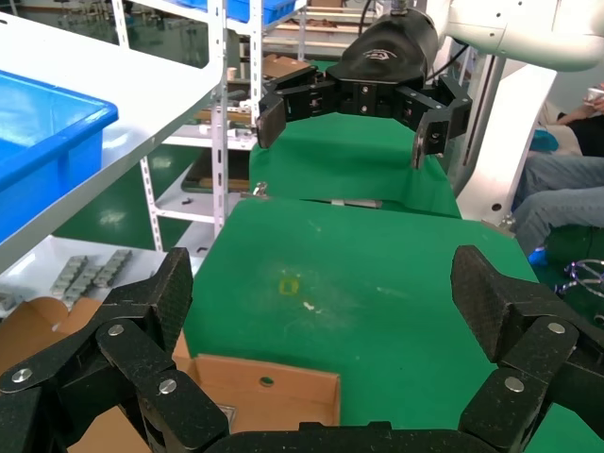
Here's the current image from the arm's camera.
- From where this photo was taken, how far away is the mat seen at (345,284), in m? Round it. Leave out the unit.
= 0.70
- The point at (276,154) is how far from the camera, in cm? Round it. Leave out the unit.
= 135
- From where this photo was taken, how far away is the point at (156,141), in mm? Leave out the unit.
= 497
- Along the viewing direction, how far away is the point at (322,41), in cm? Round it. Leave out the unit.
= 265
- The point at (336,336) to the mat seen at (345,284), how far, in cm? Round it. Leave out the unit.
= 12
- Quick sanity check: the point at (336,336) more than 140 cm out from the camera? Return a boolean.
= False
